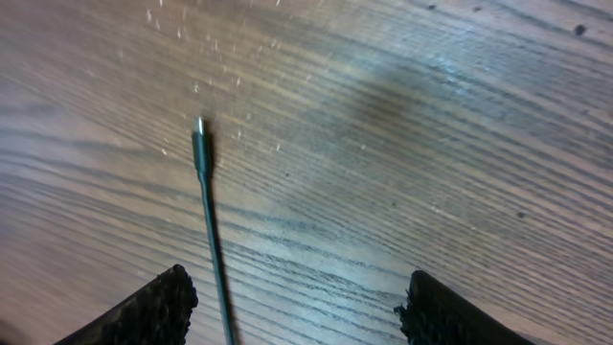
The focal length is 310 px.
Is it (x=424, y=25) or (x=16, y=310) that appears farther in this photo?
(x=16, y=310)

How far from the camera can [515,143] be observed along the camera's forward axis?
0.132 meters

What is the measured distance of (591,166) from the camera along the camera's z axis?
12.7 cm

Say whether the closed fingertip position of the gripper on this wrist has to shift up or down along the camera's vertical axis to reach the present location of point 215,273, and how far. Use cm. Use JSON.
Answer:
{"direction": "down", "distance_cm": 2.6}

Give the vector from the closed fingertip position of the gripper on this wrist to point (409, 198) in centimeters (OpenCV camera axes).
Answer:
(5.1, -2.2, 5.4)

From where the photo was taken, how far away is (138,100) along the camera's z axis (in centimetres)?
17.7

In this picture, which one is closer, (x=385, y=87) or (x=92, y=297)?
(x=385, y=87)

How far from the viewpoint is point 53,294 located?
227 mm

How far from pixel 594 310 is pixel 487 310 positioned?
42mm

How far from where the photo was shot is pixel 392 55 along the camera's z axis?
0.139 metres

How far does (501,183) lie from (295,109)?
10.0cm

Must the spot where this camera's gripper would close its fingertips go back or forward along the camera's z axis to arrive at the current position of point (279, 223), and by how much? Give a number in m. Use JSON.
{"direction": "forward", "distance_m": 0.074}

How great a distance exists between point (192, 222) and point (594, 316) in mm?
202

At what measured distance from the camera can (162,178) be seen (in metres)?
0.183

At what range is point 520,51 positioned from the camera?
126 mm

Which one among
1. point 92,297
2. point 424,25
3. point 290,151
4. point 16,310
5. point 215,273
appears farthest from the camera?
point 16,310

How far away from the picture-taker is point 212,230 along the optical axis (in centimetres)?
17.9

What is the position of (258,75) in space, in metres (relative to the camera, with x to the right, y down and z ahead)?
(-0.023, -0.048, 0.156)

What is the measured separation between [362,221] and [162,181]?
0.118m

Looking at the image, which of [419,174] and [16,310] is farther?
[16,310]

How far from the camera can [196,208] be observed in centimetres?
18.0

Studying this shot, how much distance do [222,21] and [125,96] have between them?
0.241 feet

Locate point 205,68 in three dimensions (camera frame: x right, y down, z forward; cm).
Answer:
(-5.2, -5.4, 16.3)

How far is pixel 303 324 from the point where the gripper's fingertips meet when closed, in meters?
0.097

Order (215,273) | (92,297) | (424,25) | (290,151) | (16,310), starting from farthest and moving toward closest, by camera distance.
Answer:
(16,310) > (92,297) > (215,273) > (290,151) > (424,25)

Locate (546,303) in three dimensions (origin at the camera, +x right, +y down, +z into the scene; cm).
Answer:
(11.1, 6.1, 14.1)

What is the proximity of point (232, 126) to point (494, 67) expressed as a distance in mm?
125
